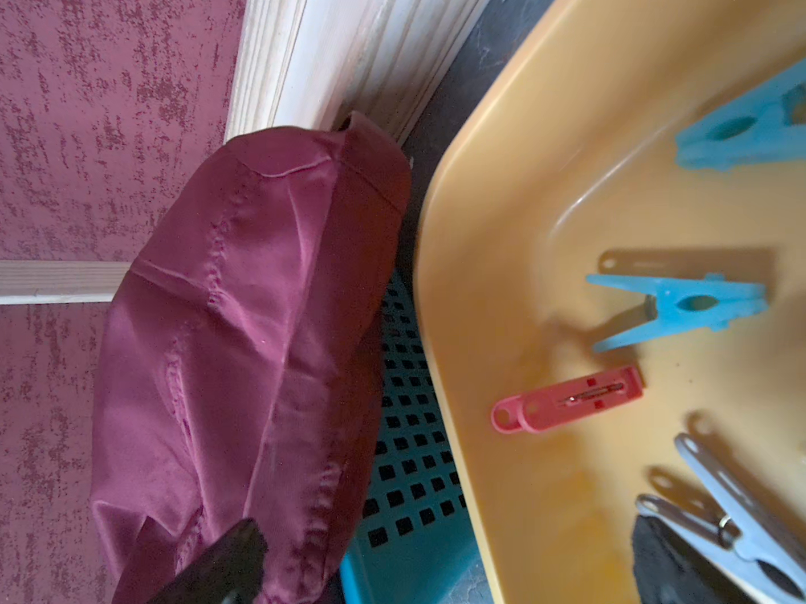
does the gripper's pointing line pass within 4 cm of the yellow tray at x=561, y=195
no
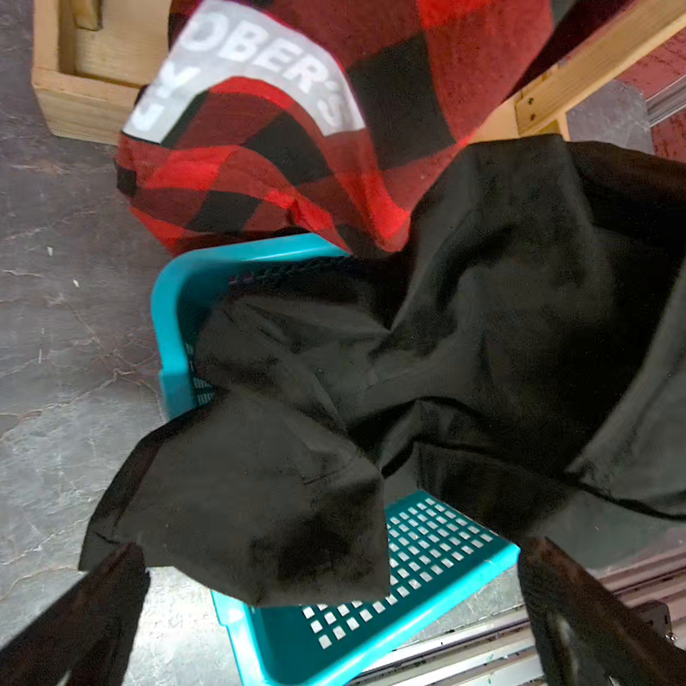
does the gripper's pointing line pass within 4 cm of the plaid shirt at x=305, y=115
no
